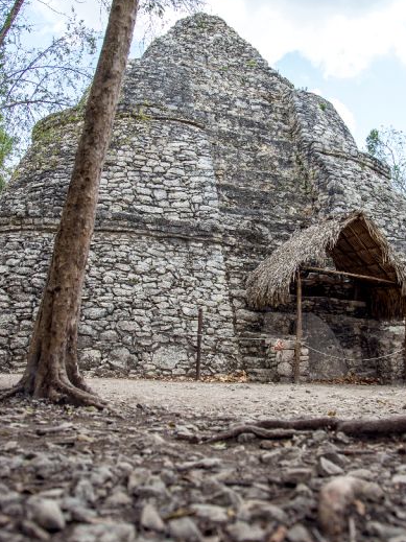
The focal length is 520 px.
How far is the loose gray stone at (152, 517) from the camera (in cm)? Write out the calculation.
Opposite edges: (152, 503), (152, 531)
True span ~ 10.1 cm
Apparent span = 531 - 503 = 28 px
Distance = focal length * true span / apparent span = 520 * 10.1 / 28 = 187.6 cm
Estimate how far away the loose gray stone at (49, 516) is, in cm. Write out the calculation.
Opposite edges: (28, 514), (64, 514)
True span ~ 12.8 cm
Apparent span = 64 - 28 = 36 px
Distance = focal length * true span / apparent span = 520 * 12.8 / 36 = 184.9 cm
